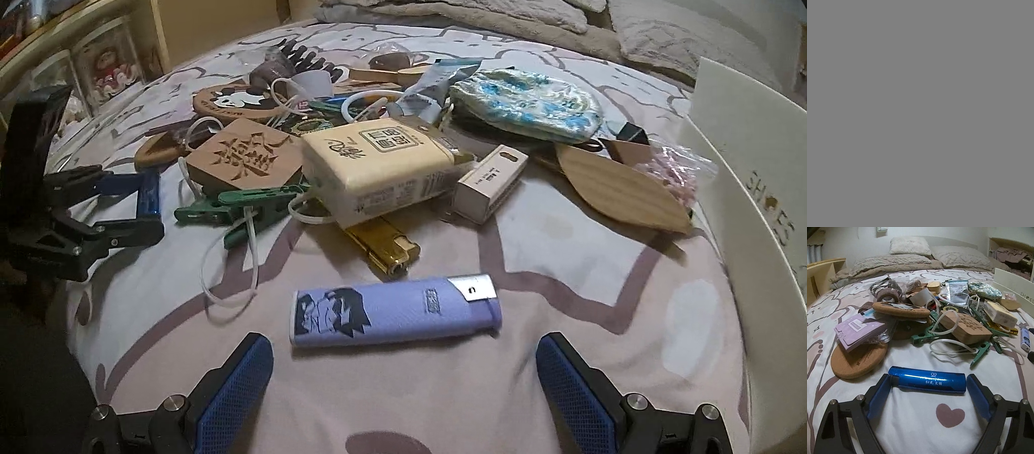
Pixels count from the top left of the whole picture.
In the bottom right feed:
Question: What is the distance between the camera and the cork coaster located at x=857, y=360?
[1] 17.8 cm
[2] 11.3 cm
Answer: [2] 11.3 cm

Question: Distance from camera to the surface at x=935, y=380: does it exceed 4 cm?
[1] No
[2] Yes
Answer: [2] Yes

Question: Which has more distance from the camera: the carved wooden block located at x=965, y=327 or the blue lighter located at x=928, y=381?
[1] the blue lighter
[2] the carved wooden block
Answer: [2] the carved wooden block

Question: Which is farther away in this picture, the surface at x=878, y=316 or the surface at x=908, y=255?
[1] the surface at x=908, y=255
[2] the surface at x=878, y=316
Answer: [1] the surface at x=908, y=255

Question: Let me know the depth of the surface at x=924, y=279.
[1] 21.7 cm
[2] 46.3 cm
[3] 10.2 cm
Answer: [2] 46.3 cm

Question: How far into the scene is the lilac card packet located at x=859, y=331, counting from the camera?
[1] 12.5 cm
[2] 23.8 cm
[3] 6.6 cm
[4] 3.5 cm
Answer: [1] 12.5 cm

